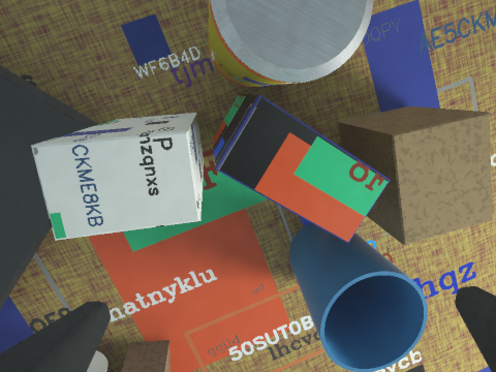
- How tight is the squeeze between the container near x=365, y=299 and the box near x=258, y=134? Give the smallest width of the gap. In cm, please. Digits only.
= 2.6
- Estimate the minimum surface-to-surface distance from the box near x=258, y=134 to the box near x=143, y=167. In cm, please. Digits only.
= 0.8
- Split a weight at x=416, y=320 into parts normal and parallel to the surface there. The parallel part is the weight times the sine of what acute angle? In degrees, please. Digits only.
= 87
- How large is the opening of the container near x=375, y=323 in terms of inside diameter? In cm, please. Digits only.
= 5.7
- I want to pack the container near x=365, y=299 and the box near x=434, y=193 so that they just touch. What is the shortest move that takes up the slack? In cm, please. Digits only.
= 1.3
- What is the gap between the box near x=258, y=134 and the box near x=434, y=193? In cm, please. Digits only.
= 1.3
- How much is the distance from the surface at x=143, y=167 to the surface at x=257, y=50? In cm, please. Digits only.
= 5.7
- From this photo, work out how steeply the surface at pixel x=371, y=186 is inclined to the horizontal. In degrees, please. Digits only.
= 0
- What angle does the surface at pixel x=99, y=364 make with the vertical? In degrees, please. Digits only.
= 0
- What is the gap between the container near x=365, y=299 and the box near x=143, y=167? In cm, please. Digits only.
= 8.3
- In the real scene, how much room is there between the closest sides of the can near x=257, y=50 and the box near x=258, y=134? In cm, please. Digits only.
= 0.5
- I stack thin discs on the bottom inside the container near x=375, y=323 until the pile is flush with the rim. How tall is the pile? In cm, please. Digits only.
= 9.0
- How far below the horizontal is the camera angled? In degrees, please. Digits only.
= 75
